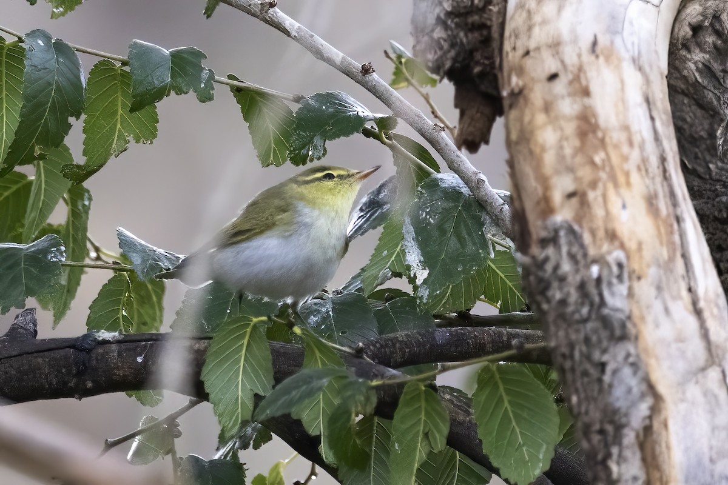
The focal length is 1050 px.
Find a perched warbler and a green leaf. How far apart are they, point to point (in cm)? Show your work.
Perched warbler: at (281, 239), depth ≈ 58.7 cm
Green leaf: at (73, 249), depth ≈ 54.7 cm
Offset in the image plane ≈ 10.6 cm
Depth offset = 58.7 - 54.7 = 4.0 cm
Straight-line distance = √(offset in the image plane² + depth offset²) = √(10.6² + 4.0²) = 11.3 cm
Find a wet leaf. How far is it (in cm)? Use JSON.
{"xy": [238, 367], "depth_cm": 44.4}
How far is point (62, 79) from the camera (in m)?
0.49
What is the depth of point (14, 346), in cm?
49.6
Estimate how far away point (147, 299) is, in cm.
55.7
